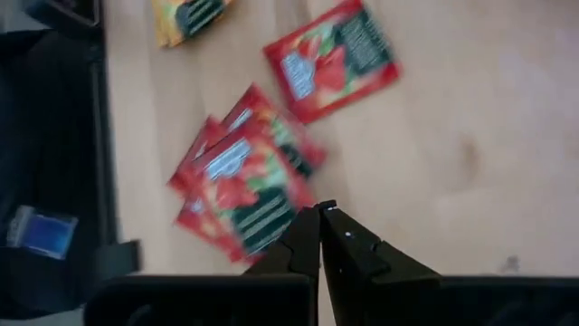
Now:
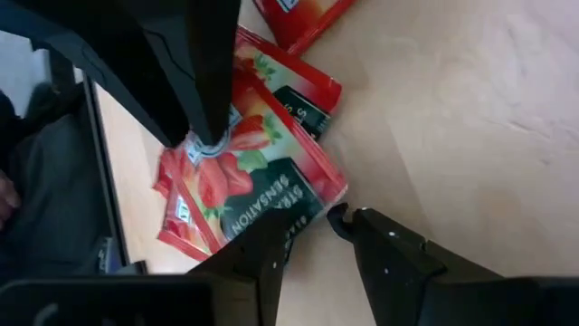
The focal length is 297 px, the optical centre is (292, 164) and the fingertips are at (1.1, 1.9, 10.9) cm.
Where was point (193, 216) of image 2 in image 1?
[207, 212]
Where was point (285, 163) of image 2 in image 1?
[279, 189]
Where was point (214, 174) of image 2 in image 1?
[229, 188]
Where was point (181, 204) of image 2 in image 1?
[198, 202]
